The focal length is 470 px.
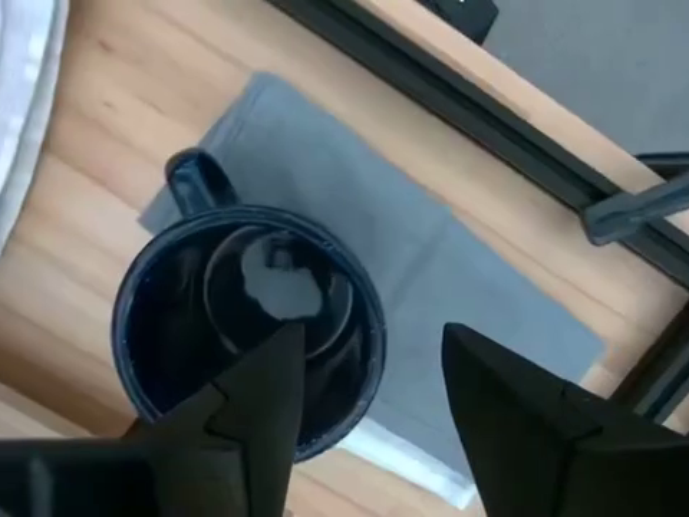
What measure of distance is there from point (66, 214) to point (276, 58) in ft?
0.480

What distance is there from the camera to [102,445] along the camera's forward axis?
34 mm

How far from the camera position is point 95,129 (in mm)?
250

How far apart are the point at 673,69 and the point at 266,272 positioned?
127.4 cm

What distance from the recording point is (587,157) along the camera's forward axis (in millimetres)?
249

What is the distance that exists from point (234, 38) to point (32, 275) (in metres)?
0.177

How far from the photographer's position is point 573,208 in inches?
10.19

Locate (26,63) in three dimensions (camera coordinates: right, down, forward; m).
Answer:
(-0.157, -0.096, 0.225)

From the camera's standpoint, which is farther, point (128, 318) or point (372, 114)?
point (372, 114)

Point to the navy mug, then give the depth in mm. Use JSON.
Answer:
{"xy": [249, 329], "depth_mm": 229}

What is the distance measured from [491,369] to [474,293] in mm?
181

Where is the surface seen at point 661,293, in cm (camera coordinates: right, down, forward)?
(18.4, 2.0, 27.0)

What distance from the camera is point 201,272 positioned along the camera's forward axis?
204mm

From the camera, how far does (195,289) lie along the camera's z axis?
20.7cm

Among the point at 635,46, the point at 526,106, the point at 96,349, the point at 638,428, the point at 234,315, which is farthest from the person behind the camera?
the point at 635,46

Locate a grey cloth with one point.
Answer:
(457, 316)

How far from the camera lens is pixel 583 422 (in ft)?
0.207

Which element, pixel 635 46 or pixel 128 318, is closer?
pixel 128 318

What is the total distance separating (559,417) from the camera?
2.54 inches
